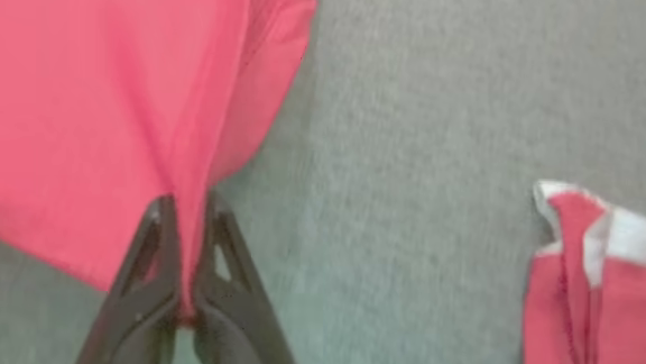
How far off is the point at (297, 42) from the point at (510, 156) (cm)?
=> 8.4 centimeters
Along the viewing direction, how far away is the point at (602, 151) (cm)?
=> 22.5 centimeters
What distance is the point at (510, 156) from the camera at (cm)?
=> 20.9 centimeters
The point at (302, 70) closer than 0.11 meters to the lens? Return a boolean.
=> false
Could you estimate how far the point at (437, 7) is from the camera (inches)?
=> 9.4 inches
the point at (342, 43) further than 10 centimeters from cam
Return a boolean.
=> true
